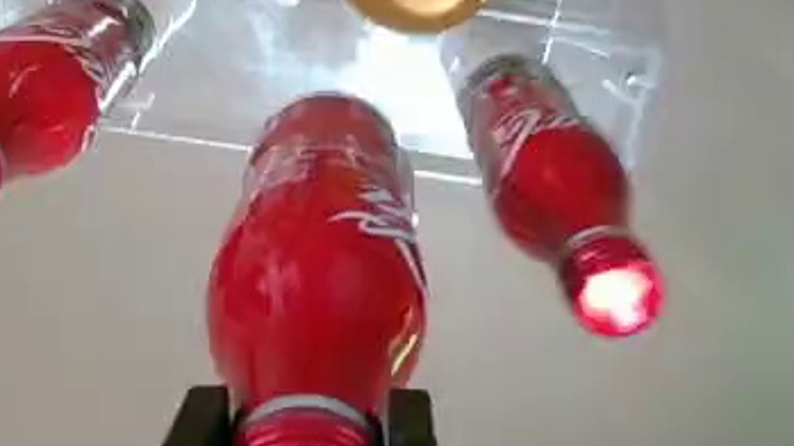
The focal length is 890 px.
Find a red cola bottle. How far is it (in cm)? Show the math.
Pixel: (317, 283)
Endpoints: (214, 356), (415, 356)
Apparent size = 415 - 214 = 201 px
Physical size ≈ 4.1 cm
Distance = focal length · physical size / apparent size = 890 · 4.1 / 201 = 18.2 cm
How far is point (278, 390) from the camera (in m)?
0.16
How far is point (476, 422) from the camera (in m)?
0.68
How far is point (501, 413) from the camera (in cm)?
67.3
